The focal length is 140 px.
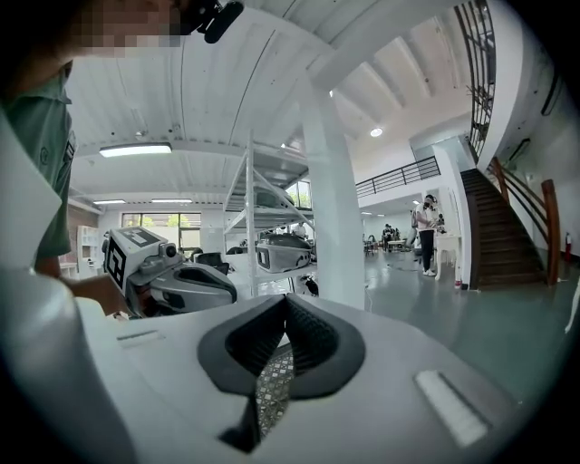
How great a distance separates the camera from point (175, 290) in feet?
0.42

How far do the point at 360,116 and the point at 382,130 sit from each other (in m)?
1.58

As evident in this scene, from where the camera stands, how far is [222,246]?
4.99 m

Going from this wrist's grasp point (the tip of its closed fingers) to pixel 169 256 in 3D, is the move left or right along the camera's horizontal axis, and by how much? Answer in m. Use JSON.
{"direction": "left", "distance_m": 0.172}

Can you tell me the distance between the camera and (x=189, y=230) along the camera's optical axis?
4564mm

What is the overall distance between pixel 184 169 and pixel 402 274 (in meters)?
5.37

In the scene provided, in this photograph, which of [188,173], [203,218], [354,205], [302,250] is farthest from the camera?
[203,218]

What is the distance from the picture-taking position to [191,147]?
1.73 m

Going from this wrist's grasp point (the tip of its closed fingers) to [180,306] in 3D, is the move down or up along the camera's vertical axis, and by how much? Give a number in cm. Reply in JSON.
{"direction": "down", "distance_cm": 4.4}

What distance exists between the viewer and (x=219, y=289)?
0.15 meters

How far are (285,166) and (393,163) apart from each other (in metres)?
6.50

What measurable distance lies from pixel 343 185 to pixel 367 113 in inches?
224.99

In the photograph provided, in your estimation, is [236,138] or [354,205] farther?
[236,138]

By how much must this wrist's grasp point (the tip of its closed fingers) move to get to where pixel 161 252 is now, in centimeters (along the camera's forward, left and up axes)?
(5.0, 18.0, 1.7)

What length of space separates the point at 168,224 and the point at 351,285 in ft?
19.58

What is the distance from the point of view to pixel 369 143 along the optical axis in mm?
5555

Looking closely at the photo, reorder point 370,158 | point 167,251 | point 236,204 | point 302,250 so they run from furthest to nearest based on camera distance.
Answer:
point 370,158 → point 236,204 → point 302,250 → point 167,251

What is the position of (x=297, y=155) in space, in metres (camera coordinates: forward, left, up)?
(1.074, -0.075, 0.613)

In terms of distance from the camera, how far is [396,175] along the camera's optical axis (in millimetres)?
4870

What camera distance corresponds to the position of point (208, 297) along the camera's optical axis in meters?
0.14

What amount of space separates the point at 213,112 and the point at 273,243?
186.4cm

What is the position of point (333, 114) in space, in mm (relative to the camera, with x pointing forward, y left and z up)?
(939, -385, 968)

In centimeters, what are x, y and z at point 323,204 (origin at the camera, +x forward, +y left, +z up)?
(87.0, -23.0, 15.5)

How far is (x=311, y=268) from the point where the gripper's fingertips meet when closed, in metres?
0.96

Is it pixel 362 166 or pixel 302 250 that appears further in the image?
pixel 362 166

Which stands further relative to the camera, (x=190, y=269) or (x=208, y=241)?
(x=208, y=241)

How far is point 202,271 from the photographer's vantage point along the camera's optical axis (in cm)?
18.8
